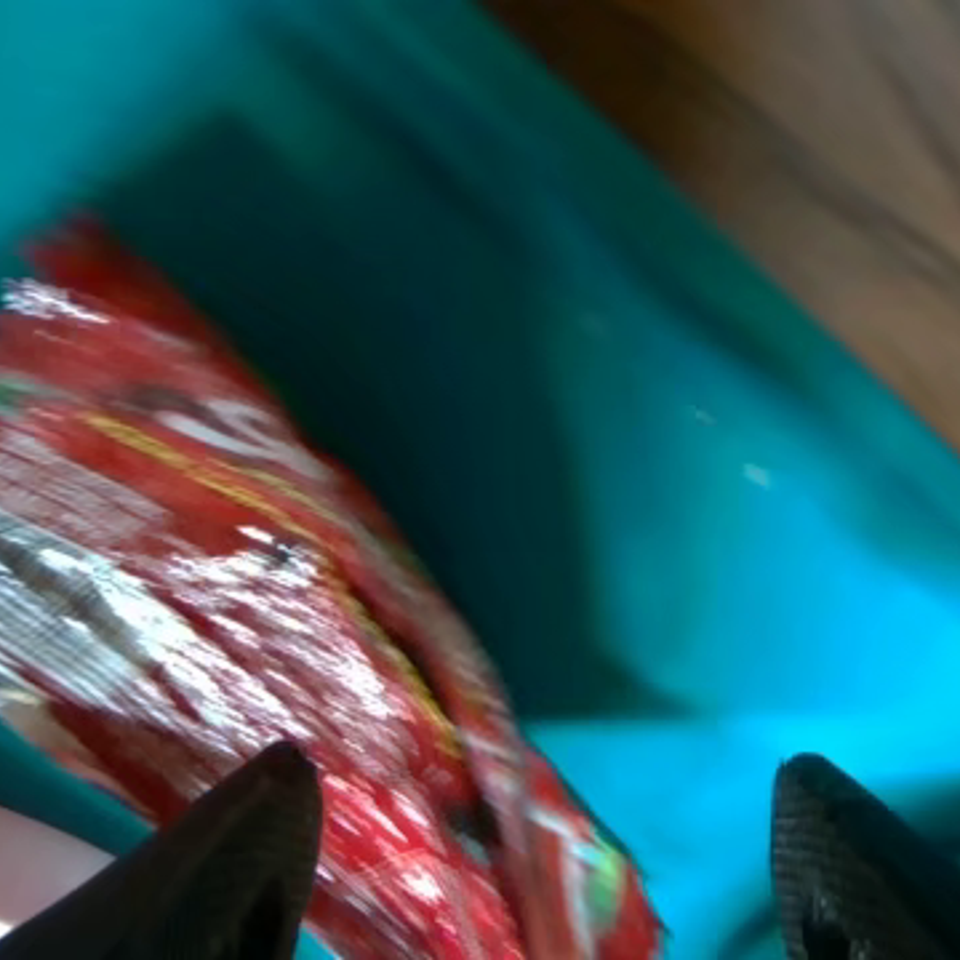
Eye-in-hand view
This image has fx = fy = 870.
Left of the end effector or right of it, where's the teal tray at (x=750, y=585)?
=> right
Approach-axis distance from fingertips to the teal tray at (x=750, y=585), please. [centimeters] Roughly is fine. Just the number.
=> 3
